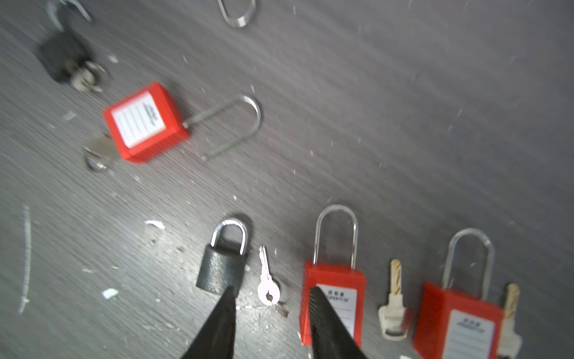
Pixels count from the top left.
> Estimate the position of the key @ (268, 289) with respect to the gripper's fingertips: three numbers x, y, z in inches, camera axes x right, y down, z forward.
[-0.1, 1.0, 2.3]
